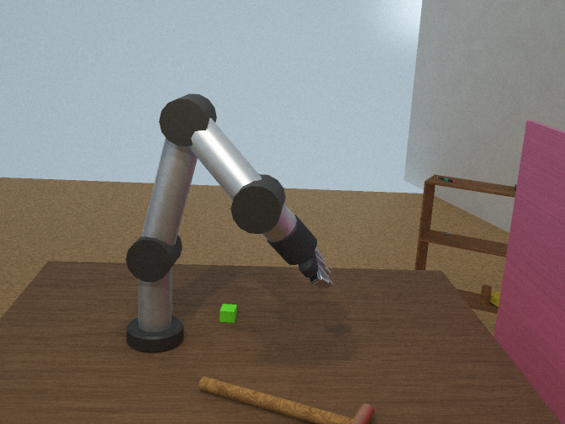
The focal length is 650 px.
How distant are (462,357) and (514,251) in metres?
0.56

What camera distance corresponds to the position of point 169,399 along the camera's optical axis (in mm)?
1151

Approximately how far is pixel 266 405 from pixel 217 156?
43.8 cm

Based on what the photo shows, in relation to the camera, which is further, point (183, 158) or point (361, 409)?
point (183, 158)

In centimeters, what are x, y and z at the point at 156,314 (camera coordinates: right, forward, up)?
(-24.8, 130.7, -20.2)

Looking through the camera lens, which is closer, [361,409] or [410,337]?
[361,409]

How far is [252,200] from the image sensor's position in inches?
44.20

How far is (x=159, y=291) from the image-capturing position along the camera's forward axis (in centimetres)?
129.6

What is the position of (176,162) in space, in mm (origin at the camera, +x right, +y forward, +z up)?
(-196, 1218, 91)

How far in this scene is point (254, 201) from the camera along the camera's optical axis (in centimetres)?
112.3

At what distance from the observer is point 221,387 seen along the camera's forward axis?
1.15 meters

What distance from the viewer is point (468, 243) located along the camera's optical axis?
9.007 ft

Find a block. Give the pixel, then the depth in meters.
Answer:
[228, 313], 1.442 meters

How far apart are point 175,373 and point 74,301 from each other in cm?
41.1

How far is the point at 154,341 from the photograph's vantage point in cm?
129.6

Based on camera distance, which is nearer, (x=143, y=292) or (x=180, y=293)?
(x=143, y=292)

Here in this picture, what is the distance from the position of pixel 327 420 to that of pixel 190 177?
506 millimetres

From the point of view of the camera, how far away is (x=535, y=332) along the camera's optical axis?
1639mm
